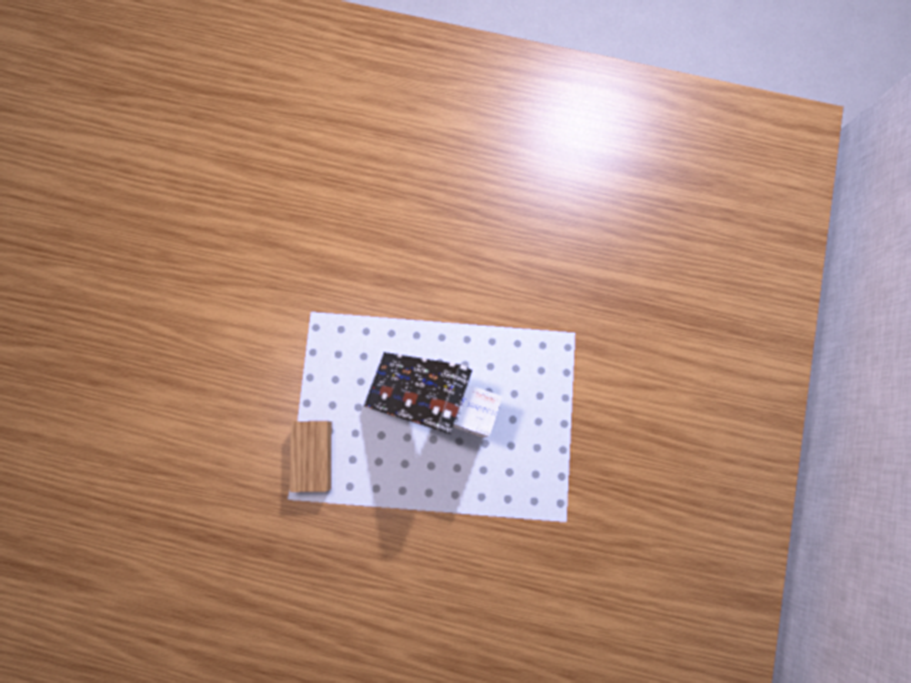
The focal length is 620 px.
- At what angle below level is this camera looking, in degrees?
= 80
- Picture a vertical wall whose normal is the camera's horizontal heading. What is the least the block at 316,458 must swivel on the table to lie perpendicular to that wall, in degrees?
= 6
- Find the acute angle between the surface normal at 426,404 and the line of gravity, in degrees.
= 52
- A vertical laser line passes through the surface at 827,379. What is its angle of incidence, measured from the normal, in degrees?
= 90
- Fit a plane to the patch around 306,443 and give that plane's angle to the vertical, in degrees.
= 90
